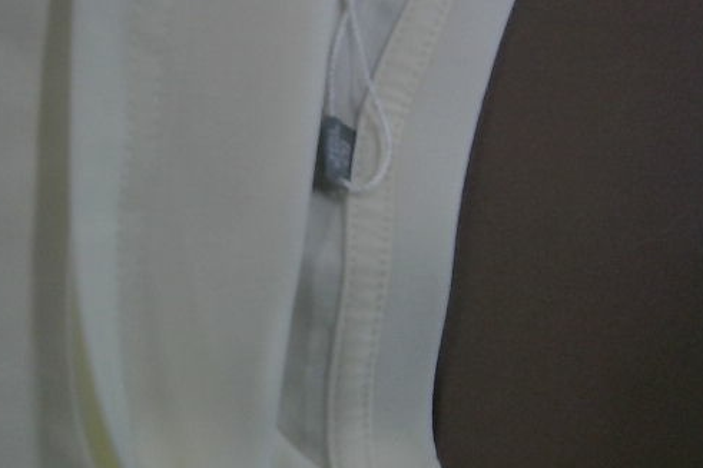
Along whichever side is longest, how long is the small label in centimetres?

Roughly 1.7 centimetres.

